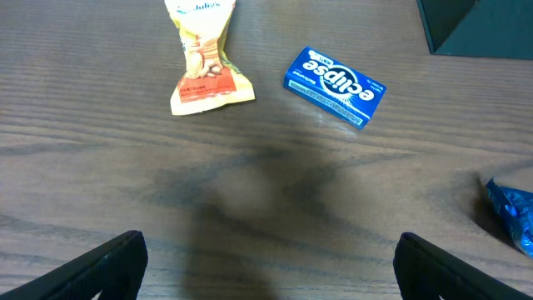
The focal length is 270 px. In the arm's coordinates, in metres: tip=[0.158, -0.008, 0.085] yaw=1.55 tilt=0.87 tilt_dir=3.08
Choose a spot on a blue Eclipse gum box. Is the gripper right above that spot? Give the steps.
Blue Eclipse gum box: pixel (326, 82)
Where the gripper would land: (260, 256)
Gap right in the image ≈ 0.049 m
Gap up in the image ≈ 0.128 m
Image right, in the arm's axes = (cos(yaw), sin(yaw)) = (cos(1.55), sin(1.55)) = (0.021, 1.000)
Image up, in the arm's axes = (-sin(yaw), cos(yaw)) = (-1.000, 0.021)
Move = gap right * image right + gap up * image up = 0.049 * (0.021, 1.000) + 0.128 * (-1.000, 0.021) = (-0.127, 0.052) m
New position = tip + move = (0.158, -0.008) + (-0.127, 0.052) = (0.031, 0.044) m
Distance to move = sqrt((-0.127)^2 + 0.052^2) = 0.137 m
Lined up (within 0.02 m)? 0.137 >= 0.02, so no
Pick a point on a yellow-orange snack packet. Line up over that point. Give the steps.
Yellow-orange snack packet: pixel (213, 86)
Where the gripper would land: (260, 256)
Gap right in the image ≈ -0.040 m
Gap up in the image ≈ 0.122 m
Image right, in the arm's axes = (cos(yaw), sin(yaw)) = (cos(1.55), sin(1.55)) = (0.021, 1.000)
Image up, in the arm's axes = (-sin(yaw), cos(yaw)) = (-1.000, 0.021)
Move = gap right * image right + gap up * image up = -0.040 * (0.021, 1.000) + 0.122 * (-1.000, 0.021) = (-0.123, -0.037) m
New position = tip + move = (0.158, -0.008) + (-0.123, -0.037) = (0.035, -0.045) m
Distance to move = sqrt((-0.123)^2 + (-0.037)^2) = 0.128 m
Lined up to begin with (within 0.02 m)? 0.128 >= 0.02, so no
